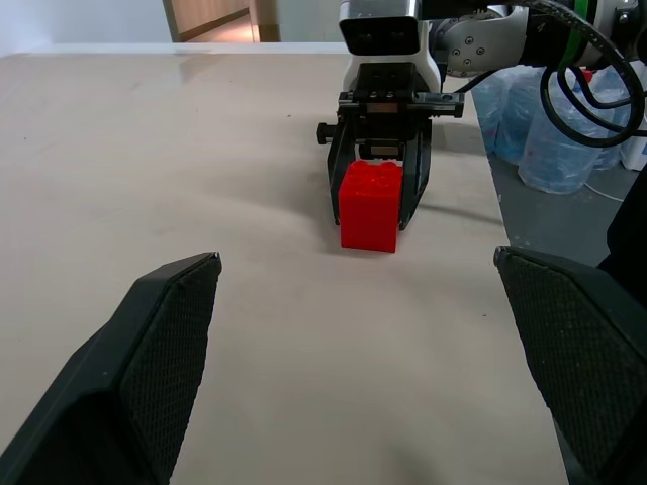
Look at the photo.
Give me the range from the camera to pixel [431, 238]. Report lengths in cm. 23.2 centimeters.
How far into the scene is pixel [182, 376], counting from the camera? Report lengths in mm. 75 millimeters.
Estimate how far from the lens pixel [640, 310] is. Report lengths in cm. 6.5 centimeters.
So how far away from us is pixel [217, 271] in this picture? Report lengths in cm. 10.2 centimeters.
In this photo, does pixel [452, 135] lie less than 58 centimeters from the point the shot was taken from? Yes.
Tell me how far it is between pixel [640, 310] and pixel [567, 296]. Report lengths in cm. 1.1 centimeters.
